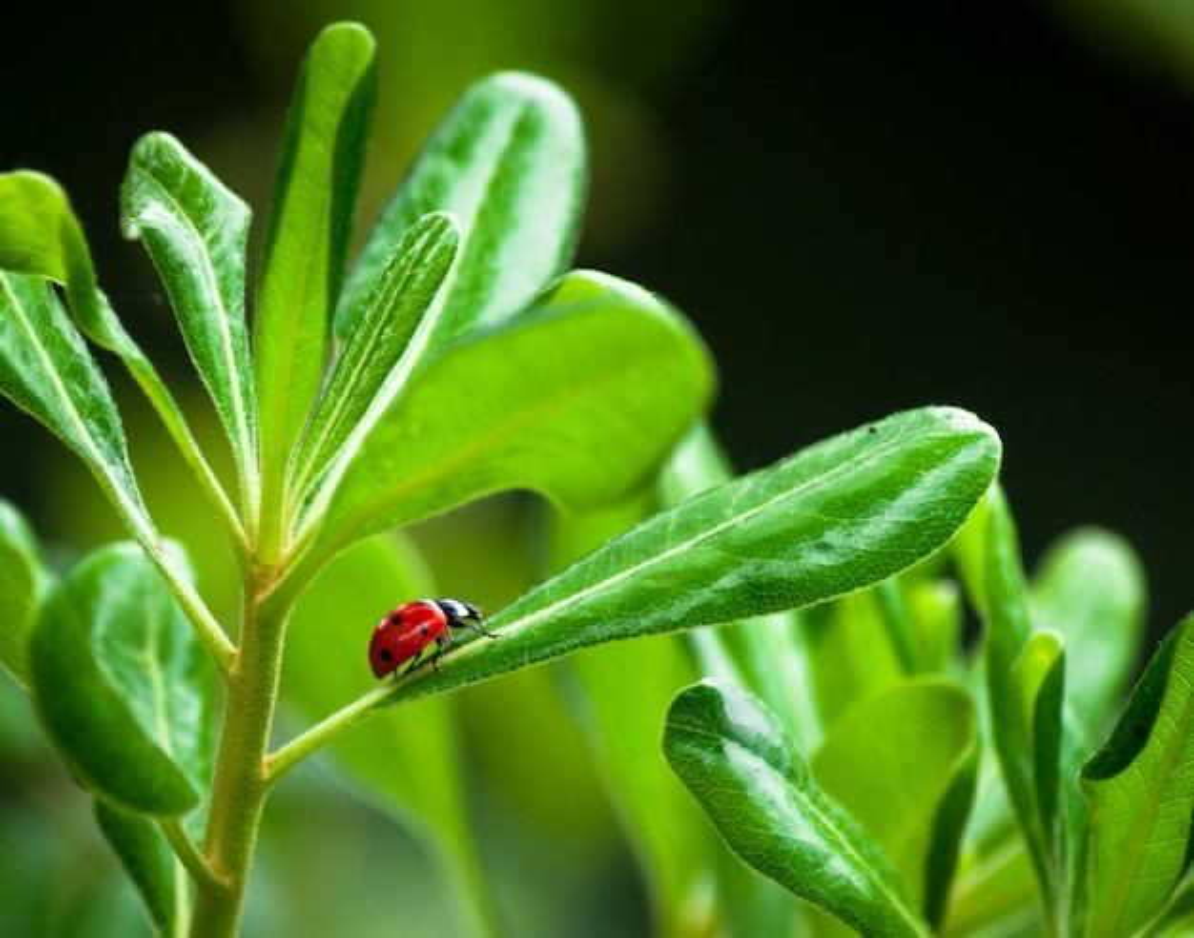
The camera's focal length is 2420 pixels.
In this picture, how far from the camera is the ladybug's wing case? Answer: 15.9 cm.
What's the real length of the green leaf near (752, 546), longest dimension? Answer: 3.9 cm.
